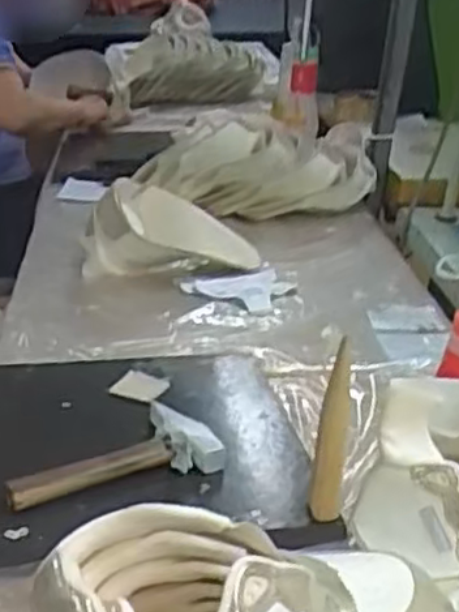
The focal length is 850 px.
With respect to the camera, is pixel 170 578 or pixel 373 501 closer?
pixel 170 578

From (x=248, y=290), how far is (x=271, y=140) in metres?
0.329

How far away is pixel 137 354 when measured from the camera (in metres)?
0.901

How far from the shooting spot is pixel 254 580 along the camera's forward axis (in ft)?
1.201

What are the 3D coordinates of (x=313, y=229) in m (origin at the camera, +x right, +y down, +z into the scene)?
(0.123, -0.109, 1.344)

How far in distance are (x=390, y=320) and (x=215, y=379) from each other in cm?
28.9

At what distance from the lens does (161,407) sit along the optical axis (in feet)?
2.555

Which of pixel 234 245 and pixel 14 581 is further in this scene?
pixel 234 245

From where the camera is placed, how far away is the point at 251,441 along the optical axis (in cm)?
74.9

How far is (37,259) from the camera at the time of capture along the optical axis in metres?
1.214

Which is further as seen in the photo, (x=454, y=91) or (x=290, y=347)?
(x=454, y=91)

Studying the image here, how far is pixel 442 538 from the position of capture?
24.12 inches

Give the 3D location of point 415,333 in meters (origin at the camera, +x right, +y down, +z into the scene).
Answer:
(0.209, 0.035, 1.012)

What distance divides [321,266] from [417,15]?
0.506 meters

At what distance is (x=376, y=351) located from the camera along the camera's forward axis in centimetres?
97.7

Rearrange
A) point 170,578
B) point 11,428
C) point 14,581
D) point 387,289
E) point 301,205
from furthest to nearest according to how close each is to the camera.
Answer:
point 301,205, point 387,289, point 11,428, point 14,581, point 170,578

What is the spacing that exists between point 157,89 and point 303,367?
130.4 cm

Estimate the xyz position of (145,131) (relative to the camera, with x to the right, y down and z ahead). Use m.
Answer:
(-0.177, -0.350, 1.827)

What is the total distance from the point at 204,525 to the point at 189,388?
402mm

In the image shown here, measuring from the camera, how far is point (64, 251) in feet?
3.993

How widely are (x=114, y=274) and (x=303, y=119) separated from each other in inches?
23.63

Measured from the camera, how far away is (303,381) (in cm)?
92.7

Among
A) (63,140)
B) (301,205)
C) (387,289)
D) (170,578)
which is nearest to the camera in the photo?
(170,578)
